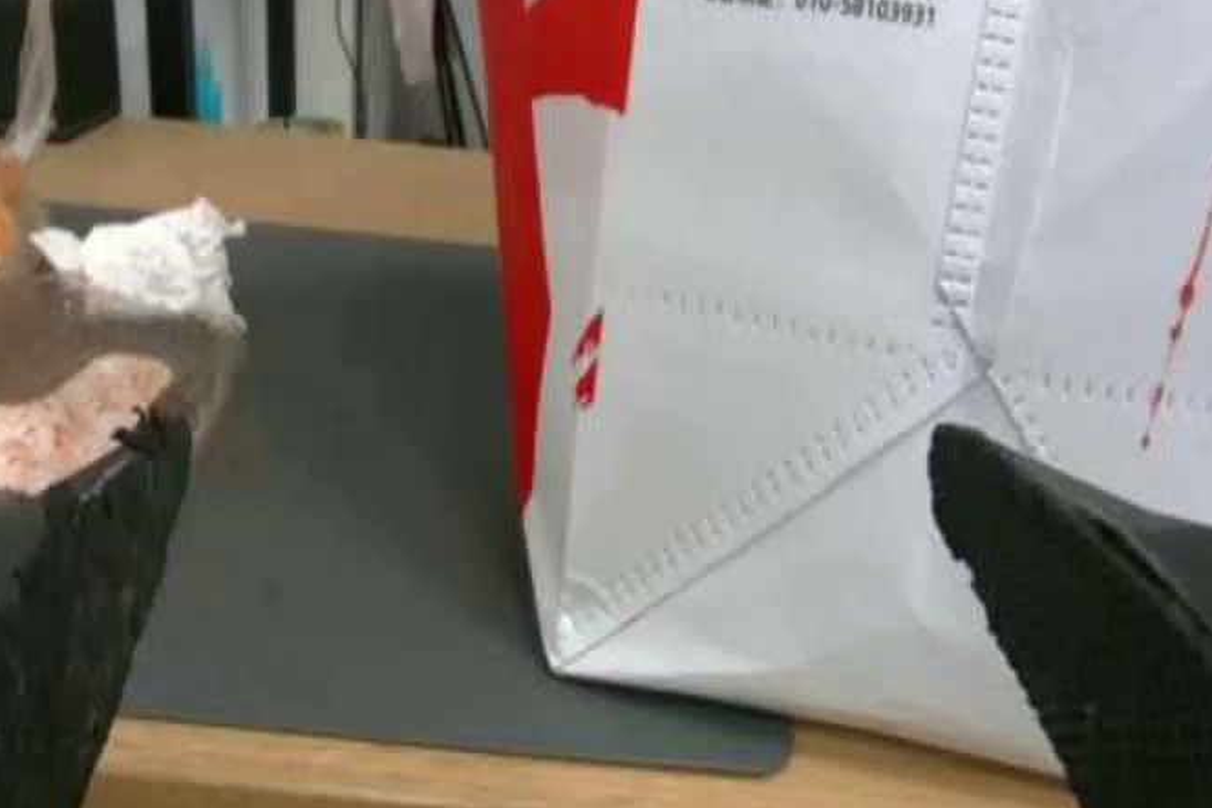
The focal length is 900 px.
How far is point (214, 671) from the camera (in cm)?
27.5
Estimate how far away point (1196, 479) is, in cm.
23.6
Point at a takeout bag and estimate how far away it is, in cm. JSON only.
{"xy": [924, 105], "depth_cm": 21.7}
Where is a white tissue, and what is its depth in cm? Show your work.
Position in the image: (161, 265)
Edge pixels: (48, 260), (227, 264)
Apparent span = sqrt((227 - 48)**2 + (264 - 260)**2) = 179 px
True span ~ 9.4 cm
Distance = focal length * true span / apparent span = 900 * 9.4 / 179 = 47.3 cm
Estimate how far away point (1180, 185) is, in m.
0.214
